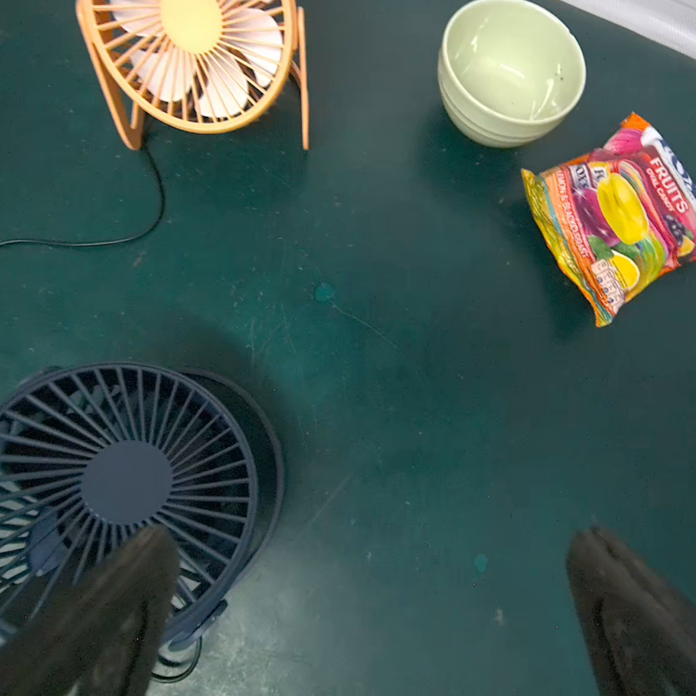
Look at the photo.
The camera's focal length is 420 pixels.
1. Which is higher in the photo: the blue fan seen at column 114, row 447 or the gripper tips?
The blue fan seen at column 114, row 447 is higher in the photo.
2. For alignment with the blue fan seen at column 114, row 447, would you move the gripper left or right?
Left.
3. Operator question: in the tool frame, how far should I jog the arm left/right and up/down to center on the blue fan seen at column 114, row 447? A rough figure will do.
Move the gripper 5 inches left and 2 inches down.
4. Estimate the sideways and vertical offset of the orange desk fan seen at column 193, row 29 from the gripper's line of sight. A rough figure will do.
It needs 5 inches left and 5 inches up.
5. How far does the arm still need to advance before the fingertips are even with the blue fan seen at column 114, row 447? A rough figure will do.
About 4 inches.
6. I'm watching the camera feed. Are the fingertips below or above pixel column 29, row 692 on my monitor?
The fingertips appear above pixel column 29, row 692 in the camera image.
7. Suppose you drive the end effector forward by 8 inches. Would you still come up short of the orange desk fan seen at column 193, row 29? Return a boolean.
True
